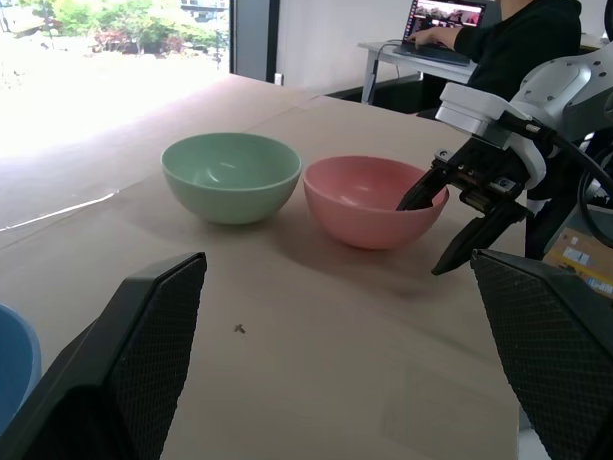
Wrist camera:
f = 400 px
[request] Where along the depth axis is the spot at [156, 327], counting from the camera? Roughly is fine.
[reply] 0.07 metres
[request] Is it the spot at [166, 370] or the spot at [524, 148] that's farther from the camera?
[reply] the spot at [524, 148]
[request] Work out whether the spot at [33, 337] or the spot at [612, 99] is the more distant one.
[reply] the spot at [612, 99]
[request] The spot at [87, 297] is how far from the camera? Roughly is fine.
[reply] 0.27 metres
